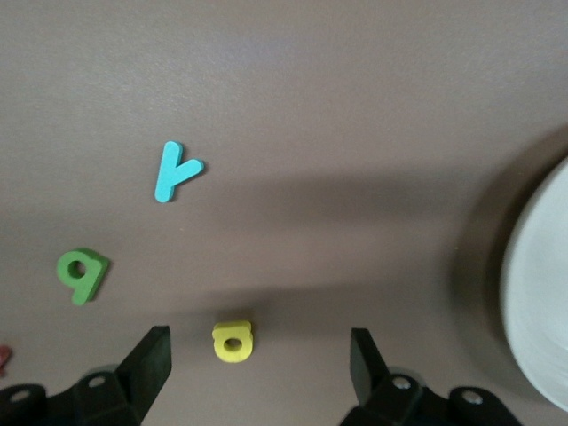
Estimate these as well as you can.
Prompt: Not the pixel distance, the real one: how far is point x=508, y=19 from the beige plate @ x=541, y=303, in millimeters? Answer in JSON.
Response: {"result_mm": 169}

Prompt: From where this photo was taken, how far away is point x=508, y=19, in millimeters? Answer in JSON.
Response: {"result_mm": 186}

Prompt: If you measured straight from point x=85, y=201 to point x=310, y=106 with a ruler, what would you get, in millimeters? Answer in JSON.
Response: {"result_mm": 143}

Prompt: Depth of point x=433, y=305 from the viewer, in millimeters? Answer in JSON.
Response: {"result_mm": 220}

Prompt: What is the depth value of the beige plate @ x=541, y=303, in millimeters? Answer in JSON.
Response: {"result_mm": 212}

